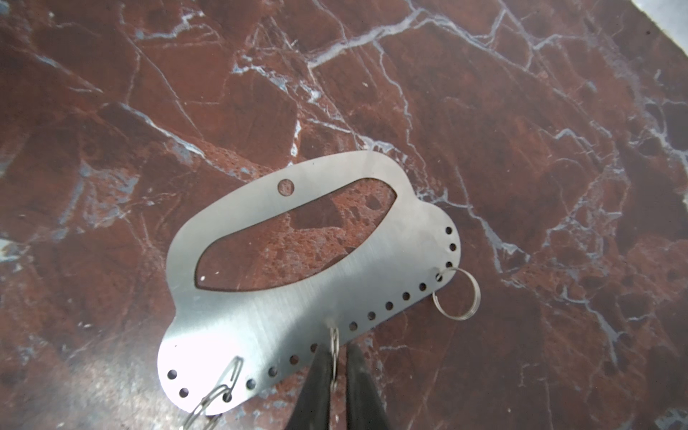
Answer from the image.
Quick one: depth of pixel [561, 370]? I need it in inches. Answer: About 5.3 in.
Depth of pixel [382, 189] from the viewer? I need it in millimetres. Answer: I'd say 130 mm.
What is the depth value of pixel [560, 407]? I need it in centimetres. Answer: Pixel [560, 407] sits about 13.2 cm away.
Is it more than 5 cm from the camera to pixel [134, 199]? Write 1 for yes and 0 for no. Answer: 1
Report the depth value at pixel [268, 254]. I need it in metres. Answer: Somewhere near 0.115 m.
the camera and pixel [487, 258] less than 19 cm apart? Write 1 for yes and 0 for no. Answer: 1
